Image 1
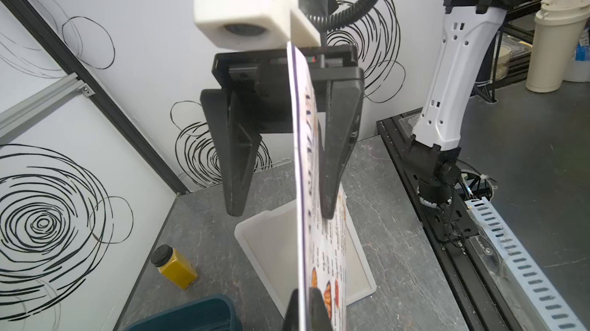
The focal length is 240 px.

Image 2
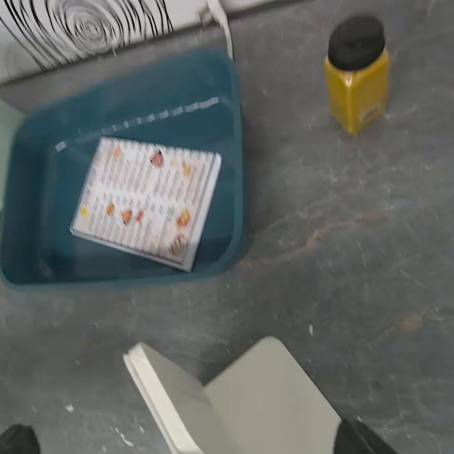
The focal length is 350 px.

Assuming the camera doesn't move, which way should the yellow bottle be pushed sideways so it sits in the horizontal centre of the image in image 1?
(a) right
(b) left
a
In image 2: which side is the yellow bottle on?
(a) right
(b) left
a
